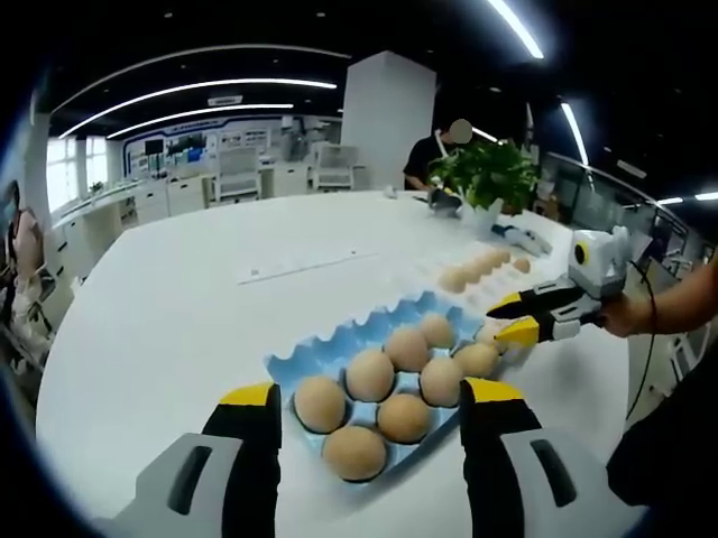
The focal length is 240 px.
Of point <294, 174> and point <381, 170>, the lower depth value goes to point <294, 174>.
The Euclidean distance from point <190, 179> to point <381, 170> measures 2.4 meters.
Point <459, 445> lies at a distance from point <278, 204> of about 0.9 meters.
